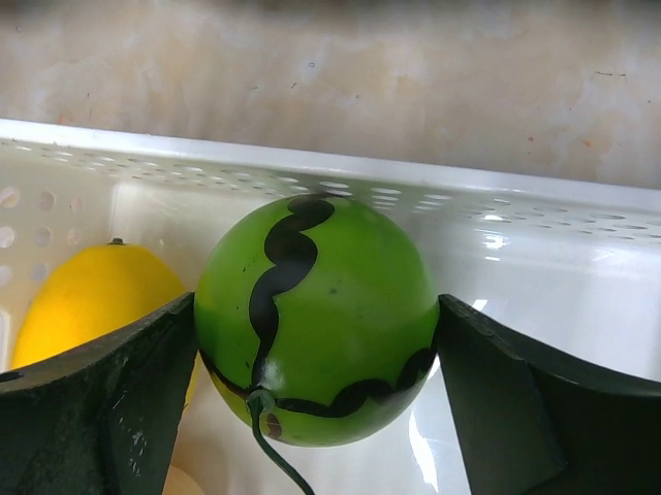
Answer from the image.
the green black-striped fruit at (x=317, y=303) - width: 69 millimeters
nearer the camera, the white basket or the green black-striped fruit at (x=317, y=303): The green black-striped fruit
